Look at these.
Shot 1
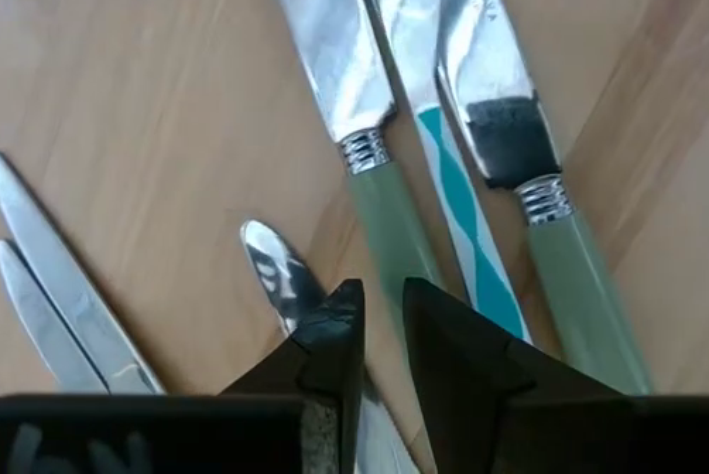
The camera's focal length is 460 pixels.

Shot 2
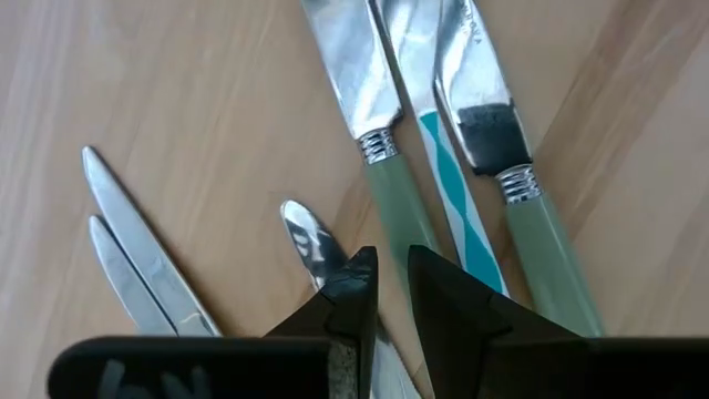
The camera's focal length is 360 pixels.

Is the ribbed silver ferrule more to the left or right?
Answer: Right
